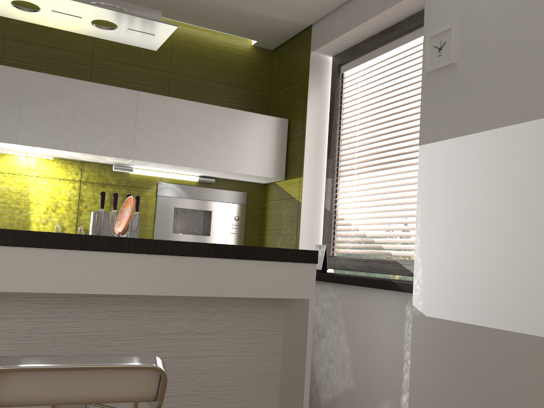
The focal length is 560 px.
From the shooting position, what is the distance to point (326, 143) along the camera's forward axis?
381cm

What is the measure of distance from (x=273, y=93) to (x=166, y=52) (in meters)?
0.84

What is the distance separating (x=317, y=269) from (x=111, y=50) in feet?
6.52

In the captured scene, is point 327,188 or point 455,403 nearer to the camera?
point 455,403

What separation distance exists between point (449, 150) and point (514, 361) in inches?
34.8

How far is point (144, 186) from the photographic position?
3.80 metres

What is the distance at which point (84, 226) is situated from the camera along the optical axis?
3614 millimetres

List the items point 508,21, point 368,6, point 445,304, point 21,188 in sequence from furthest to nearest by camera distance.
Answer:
point 21,188 > point 368,6 > point 445,304 > point 508,21

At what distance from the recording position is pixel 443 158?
7.90ft

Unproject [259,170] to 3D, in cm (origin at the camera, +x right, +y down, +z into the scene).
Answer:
(-9, -23, 382)

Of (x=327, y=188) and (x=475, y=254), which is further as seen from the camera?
(x=327, y=188)

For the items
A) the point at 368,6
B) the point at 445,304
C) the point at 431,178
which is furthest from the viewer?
the point at 368,6

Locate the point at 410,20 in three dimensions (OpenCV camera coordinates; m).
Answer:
(0.77, -1.02, 3.12)

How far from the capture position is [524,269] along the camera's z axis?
199cm

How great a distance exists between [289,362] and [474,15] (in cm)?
164

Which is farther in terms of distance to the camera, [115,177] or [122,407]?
[115,177]

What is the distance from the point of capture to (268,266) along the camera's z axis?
217 centimetres

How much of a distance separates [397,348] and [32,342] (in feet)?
5.39

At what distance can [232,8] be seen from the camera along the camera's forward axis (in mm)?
3617

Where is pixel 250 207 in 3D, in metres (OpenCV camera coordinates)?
(-0.16, 0.02, 4.15)

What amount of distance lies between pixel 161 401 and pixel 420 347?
1420mm

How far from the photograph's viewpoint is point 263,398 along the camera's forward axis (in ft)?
7.72

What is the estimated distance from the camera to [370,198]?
3.37m
